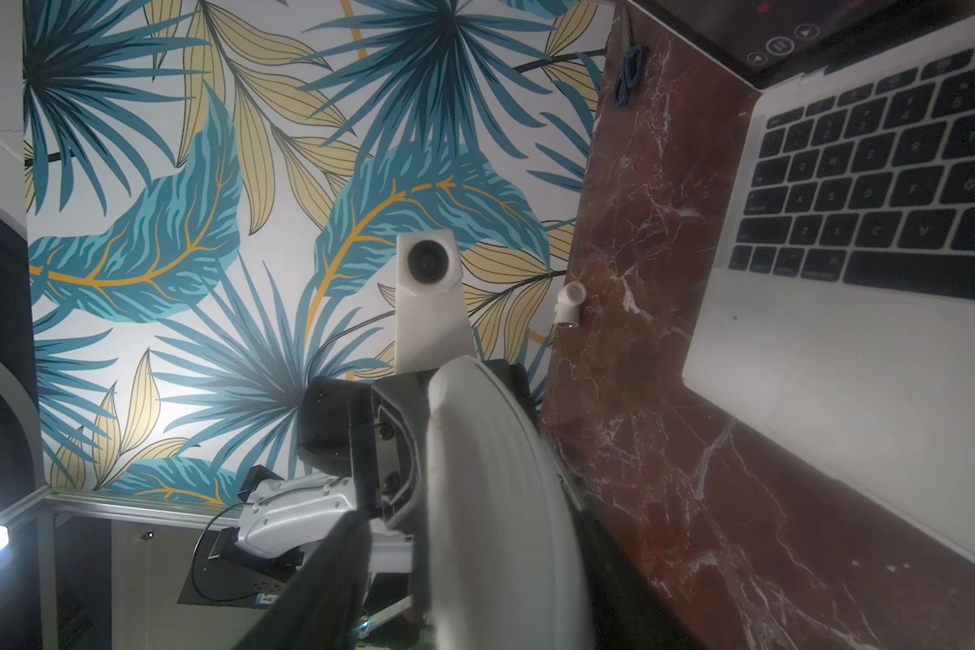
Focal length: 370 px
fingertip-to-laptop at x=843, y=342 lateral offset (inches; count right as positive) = +8.0
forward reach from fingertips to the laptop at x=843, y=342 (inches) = 4.3
